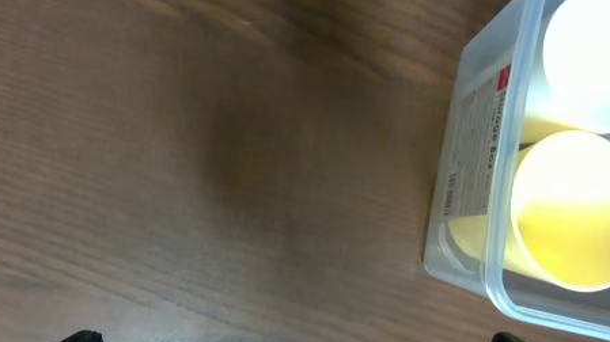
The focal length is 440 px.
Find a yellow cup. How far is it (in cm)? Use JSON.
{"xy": [579, 221], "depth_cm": 23.9}
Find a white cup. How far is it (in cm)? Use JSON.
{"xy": [606, 68], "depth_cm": 22.2}
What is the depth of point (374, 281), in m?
0.285
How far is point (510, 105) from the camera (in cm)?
19.6
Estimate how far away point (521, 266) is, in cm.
21.6
